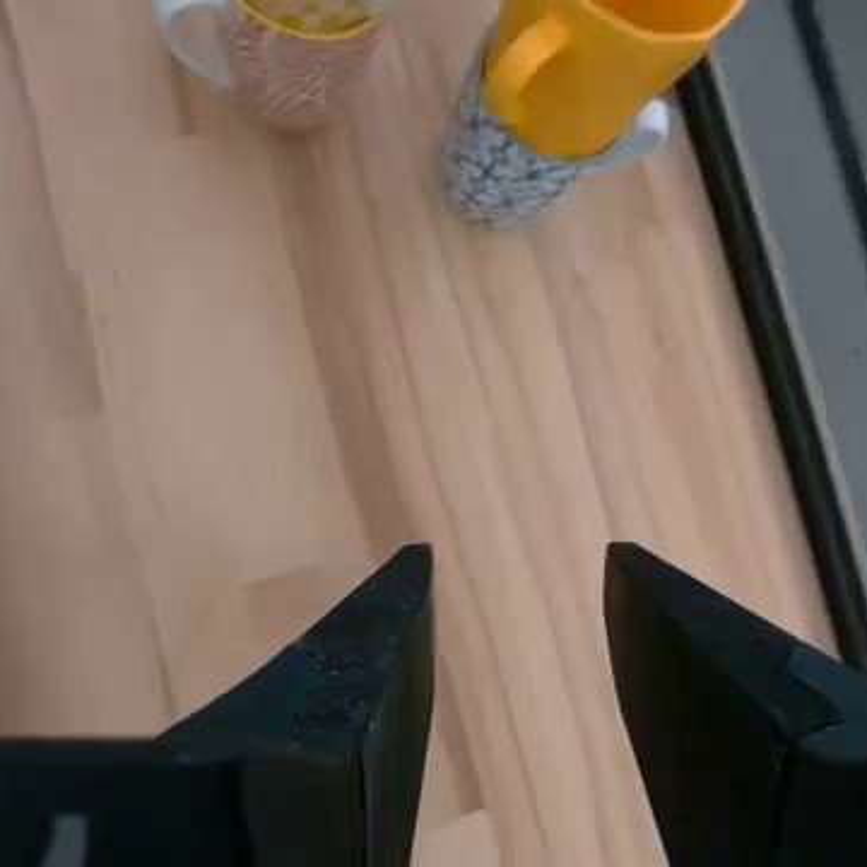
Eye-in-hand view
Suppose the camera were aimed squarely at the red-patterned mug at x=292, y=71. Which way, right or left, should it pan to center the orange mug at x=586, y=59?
Right
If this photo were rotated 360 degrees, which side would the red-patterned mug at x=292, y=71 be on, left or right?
Left
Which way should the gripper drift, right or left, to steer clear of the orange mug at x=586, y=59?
Left
